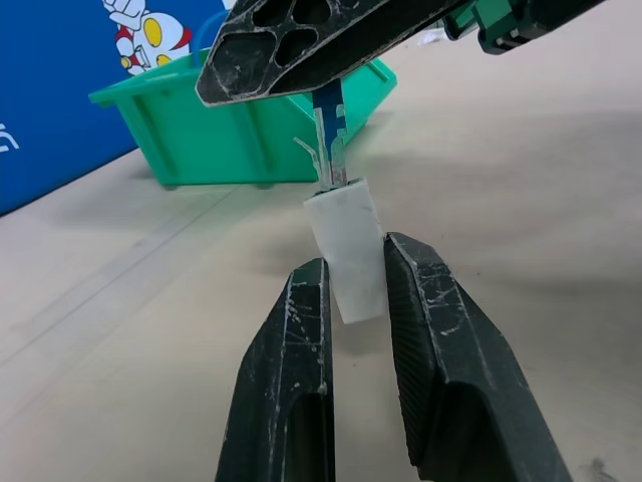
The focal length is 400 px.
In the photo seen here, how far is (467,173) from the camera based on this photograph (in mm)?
199

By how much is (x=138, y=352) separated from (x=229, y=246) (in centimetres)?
7.0

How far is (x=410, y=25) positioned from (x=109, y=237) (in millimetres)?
229

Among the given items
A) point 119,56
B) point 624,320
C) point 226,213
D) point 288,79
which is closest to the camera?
point 288,79

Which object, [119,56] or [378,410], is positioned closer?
[378,410]

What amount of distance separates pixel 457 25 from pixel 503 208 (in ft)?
0.253

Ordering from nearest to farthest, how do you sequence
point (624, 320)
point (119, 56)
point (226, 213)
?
point (624, 320)
point (226, 213)
point (119, 56)

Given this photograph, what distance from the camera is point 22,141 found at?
1.082 ft

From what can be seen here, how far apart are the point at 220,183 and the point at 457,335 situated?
0.237 m

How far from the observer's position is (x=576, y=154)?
18.7 centimetres

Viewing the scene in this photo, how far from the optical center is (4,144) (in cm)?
32.0

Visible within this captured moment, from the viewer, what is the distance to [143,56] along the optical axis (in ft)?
1.306

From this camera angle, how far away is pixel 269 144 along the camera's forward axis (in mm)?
231

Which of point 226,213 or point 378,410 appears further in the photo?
point 226,213

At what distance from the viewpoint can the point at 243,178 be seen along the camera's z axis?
0.260 metres

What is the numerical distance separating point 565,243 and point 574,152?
0.076 meters

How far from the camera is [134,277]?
7.74 inches

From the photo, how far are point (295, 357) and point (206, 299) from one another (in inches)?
4.42

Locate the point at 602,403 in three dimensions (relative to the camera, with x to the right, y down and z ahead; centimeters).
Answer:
(6.5, 3.7, 9.1)

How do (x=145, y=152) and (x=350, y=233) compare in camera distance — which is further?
(x=145, y=152)

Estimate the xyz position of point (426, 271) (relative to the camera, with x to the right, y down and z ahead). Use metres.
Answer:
(0.020, 0.006, 0.075)

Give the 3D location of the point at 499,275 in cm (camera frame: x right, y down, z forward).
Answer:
(5.9, 1.1, 13.3)

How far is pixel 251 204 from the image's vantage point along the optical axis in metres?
0.236
